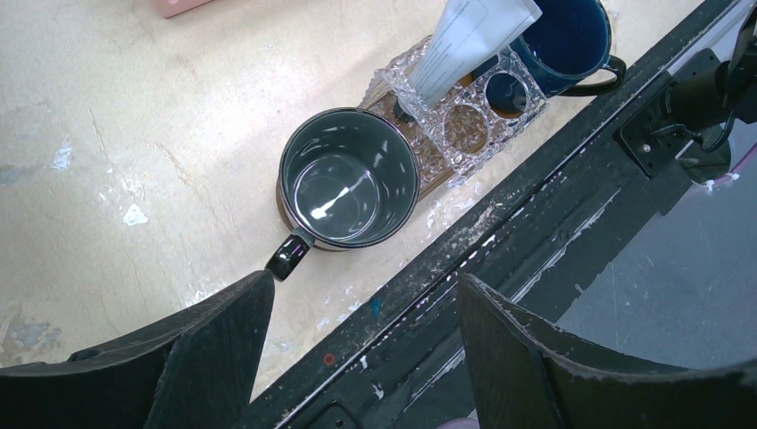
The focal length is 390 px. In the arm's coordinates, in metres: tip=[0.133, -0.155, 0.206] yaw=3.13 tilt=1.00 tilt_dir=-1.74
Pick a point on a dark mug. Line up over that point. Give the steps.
Dark mug: at (348, 185)
Spot straight below the gripper: (319, 274)
Gap right in the picture ≈ 0.018 m
Gap up in the picture ≈ 0.073 m
Picture right, in the arm's axes = (cos(yaw), sin(yaw)) = (cos(3.13), sin(3.13)) = (-1.000, 0.012)
Picture up, in the arm's axes = (-sin(yaw), cos(yaw)) = (-0.012, -1.000)
Move = gap right × picture right + gap up × picture up = 0.018 × (-1.000, 0.012) + 0.073 × (-0.012, -1.000) = (-0.019, -0.073) m
Target = tip + move = (0.133, -0.155) + (-0.019, -0.073) = (0.114, -0.228) m
Distance to move = √((-0.019)² + (-0.073)²) = 0.075 m
Lined up before moving (within 0.02 m)? 0.075 ≥ 0.02, so no
